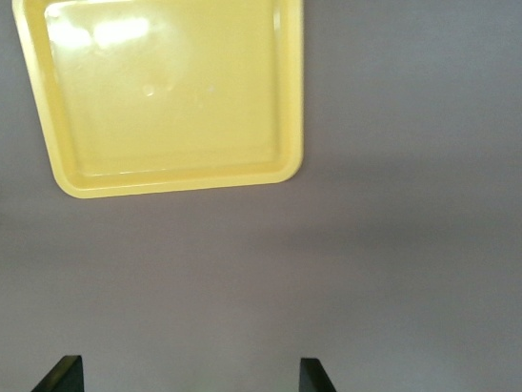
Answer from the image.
how far should the hand go to the side and up or down to be in front of the yellow tray at (163, 94)
Roughly is fine. -> Left 60 millimeters, up 199 millimeters.
Tell me how much farther the gripper must advance to line up with the yellow tray at (163, 94). Roughly is fine. -> 347 millimeters.
